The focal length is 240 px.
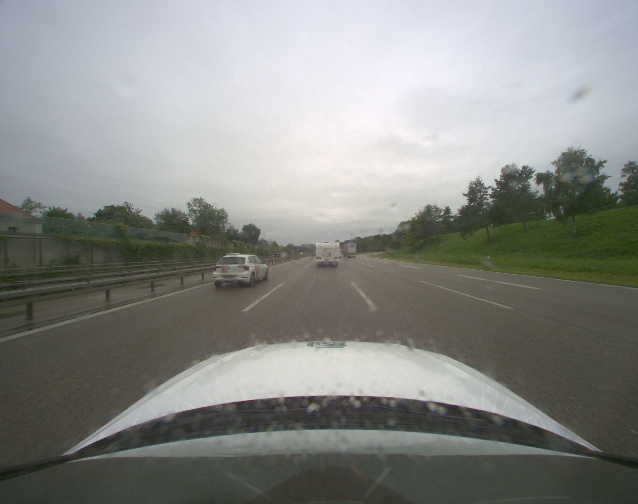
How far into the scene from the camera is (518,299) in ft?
23.9

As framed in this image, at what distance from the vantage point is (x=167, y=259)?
1643 inches

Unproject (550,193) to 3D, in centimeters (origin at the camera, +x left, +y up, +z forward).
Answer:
(-2455, 607, 2584)

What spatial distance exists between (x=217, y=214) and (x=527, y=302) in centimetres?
7134

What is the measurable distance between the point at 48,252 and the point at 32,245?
141 cm

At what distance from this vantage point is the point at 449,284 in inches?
422

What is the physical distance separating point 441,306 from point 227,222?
74338 mm

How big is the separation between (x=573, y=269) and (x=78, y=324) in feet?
79.4

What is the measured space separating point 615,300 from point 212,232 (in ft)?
229

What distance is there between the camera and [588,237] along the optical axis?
77.9 ft

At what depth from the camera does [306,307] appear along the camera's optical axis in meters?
6.48

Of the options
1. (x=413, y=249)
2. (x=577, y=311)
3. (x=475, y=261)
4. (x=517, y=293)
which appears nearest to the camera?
(x=577, y=311)

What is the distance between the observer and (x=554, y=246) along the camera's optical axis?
2589 centimetres

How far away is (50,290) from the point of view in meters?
5.80

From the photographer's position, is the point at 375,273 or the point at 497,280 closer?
the point at 497,280

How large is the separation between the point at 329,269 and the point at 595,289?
15.6 meters

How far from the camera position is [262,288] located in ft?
33.0

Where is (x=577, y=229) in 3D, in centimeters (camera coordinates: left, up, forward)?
(-2683, 221, 2520)

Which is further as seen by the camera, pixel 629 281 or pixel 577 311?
pixel 629 281

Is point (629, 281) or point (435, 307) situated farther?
point (629, 281)

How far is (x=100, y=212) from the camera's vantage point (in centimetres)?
4330

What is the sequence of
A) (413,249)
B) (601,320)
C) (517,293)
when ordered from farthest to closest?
(413,249)
(517,293)
(601,320)

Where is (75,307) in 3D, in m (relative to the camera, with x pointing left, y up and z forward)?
(7.13, -1.63, 6.85)
